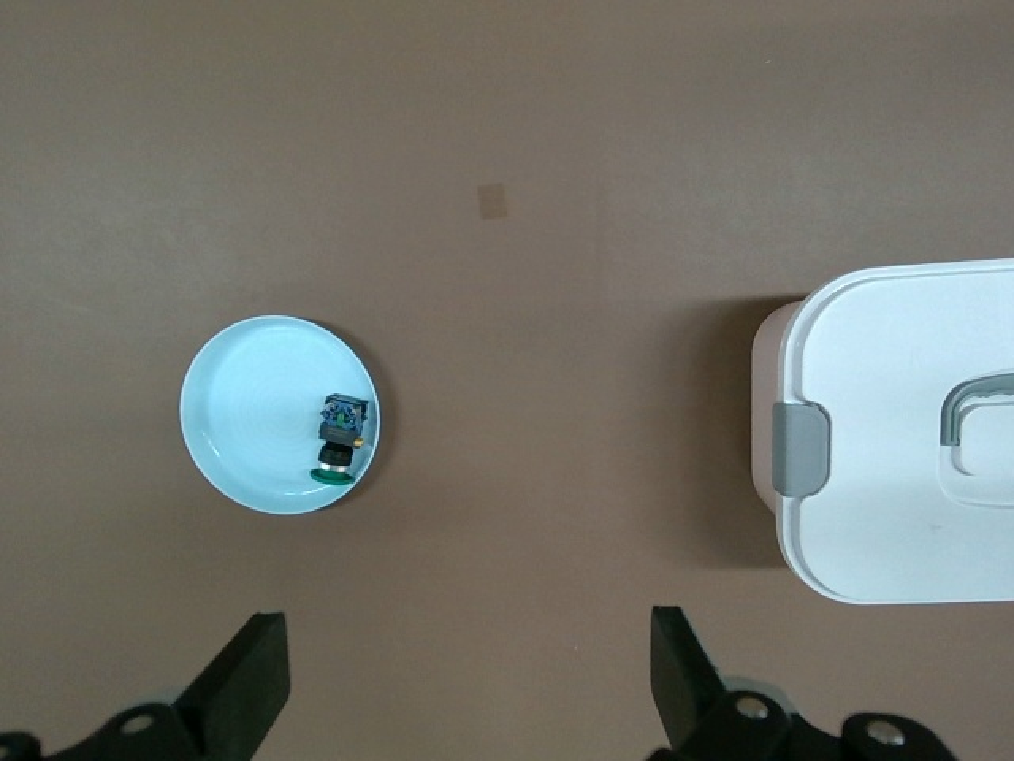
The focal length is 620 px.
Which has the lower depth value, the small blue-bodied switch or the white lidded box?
white lidded box

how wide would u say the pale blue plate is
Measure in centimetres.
18.3

